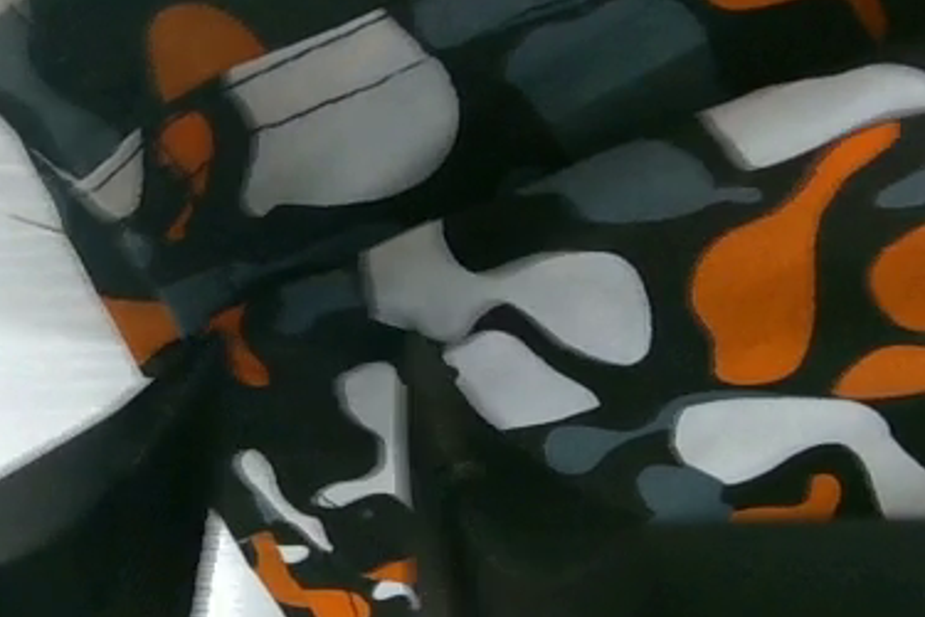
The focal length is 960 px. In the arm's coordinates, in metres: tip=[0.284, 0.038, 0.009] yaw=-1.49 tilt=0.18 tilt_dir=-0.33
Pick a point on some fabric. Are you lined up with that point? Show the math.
Fabric: at (684, 80)
Where the gripper would land: (321, 331)
Offset right in the image ≈ 0.049 m
Offset up in the image ≈ 0.042 m
Image right, in the arm's axes = (cos(yaw), sin(yaw)) = (cos(-1.49), sin(-1.49)) = (0.081, -0.997)
Image up, in the arm's axes = (-sin(yaw), cos(yaw)) = (0.997, 0.081)
Move = offset right × image right + offset up × image up = 0.049 × (0.081, -0.997) + 0.042 × (0.997, 0.081) = (0.046, -0.045) m
Target = tip + move = (0.284, 0.038) + (0.046, -0.045) = (0.330, -0.007) m
Length of the move = √(0.046² + (-0.045)²) = 0.064 m
Lined up (within 0.02 m)? 0.064 ≥ 0.02, so no
